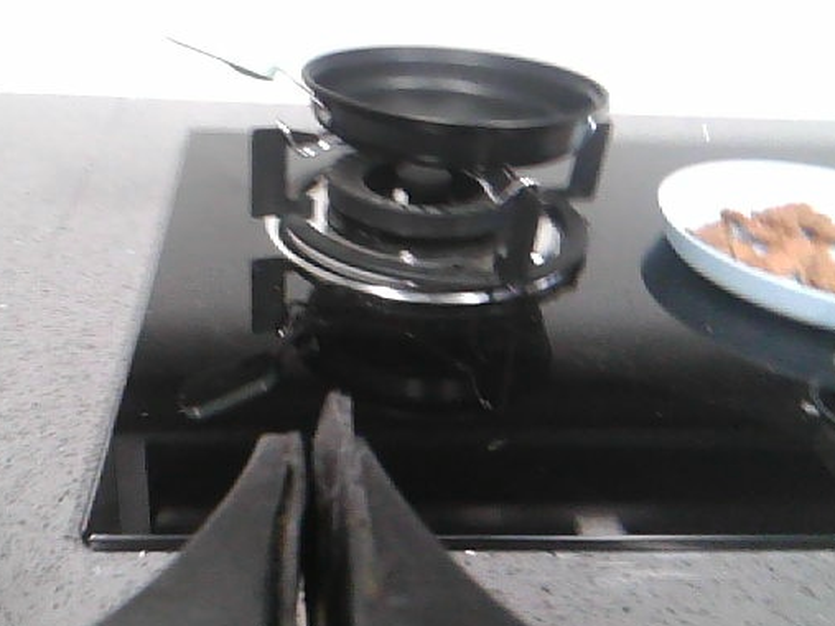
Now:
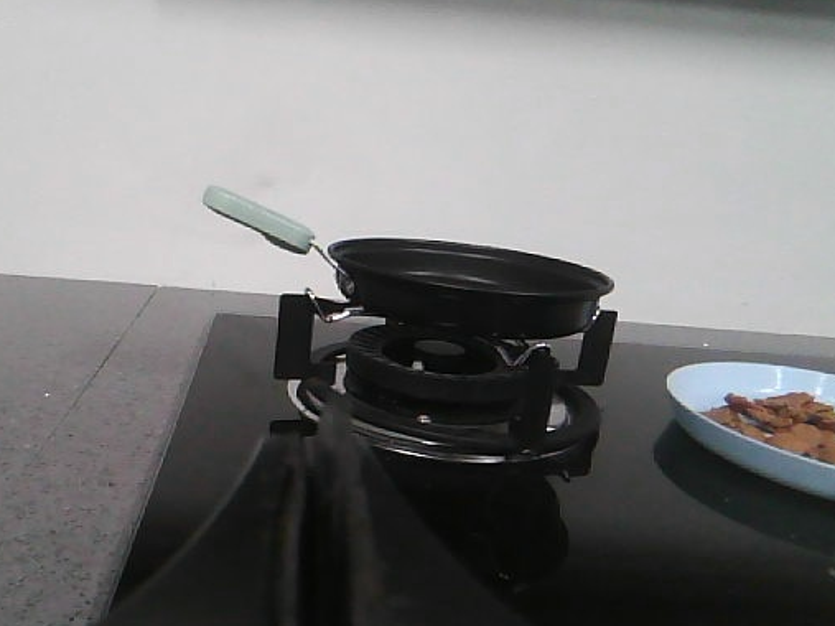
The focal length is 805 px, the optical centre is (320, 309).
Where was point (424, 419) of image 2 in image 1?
[406, 256]
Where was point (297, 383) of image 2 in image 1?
[276, 221]
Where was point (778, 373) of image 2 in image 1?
[776, 174]
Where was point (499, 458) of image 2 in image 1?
[484, 297]
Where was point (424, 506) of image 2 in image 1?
[406, 354]
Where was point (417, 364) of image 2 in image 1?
[400, 195]
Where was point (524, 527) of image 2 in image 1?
[505, 372]
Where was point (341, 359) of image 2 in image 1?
[321, 186]
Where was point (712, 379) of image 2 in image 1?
[706, 190]
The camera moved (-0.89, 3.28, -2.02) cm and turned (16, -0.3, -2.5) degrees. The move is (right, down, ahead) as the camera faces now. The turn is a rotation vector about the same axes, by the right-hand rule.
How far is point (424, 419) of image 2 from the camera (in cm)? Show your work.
In image 1: (406, 256)
Lens distortion: small
With the camera's turn undone = (406, 256) rotated by (-16, 0.3, 2.5) degrees = (409, 488)
Disparity in y = 488 - 419 = 69 px
Pixels from centre = 488 - 309 = 179 px
Depth = (focal length * move down - pixels from centre * move ahead) / disparity = (805 * 3.28 - 179 * (-2.02)) / 69 = (2640.4 - (-361.58)) / 69 = 3001.98 / 69 = 43.5 cm
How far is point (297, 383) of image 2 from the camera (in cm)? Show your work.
In image 1: (276, 221)
Lens distortion: small
With the camera's turn undone = (276, 221) rotated by (-16, 0.3, 2.5) degrees = (279, 446)
Disparity in y = 446 - 383 = 63 px
Pixels from centre = 446 - 309 = 137 px
Depth = (focal length * move down - pixels from centre * move ahead) / disparity = (805 * 3.28 - 137 * (-2.02)) / 63 = (2640.4 - (-276.74)) / 63 = 2917.14 / 63 = 46.3 cm
